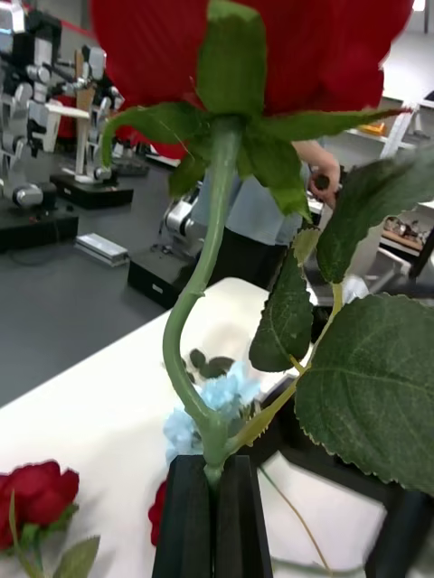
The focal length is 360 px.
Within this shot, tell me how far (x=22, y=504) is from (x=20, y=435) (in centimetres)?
14.8

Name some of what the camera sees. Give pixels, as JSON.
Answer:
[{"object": "red flower", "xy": [244, 46]}]

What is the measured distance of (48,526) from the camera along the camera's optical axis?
13.25 inches

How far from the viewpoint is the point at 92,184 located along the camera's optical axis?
370.3 centimetres

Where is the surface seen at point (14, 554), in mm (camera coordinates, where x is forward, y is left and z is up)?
(343, 196, -260)

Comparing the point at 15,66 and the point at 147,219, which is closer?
the point at 15,66

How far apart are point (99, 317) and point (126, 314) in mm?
152

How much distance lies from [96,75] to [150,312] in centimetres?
263.8

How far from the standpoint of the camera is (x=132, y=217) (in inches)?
143.97

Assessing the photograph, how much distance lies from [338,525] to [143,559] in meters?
0.252

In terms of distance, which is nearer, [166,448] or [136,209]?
[166,448]

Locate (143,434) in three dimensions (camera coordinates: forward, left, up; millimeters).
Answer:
(503, 102, -208)

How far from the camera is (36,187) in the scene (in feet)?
8.736

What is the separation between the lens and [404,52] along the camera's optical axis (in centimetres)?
416.6

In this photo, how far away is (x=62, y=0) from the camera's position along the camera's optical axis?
482.1 cm

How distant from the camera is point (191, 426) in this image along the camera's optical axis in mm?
426

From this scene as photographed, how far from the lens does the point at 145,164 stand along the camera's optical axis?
5470 millimetres
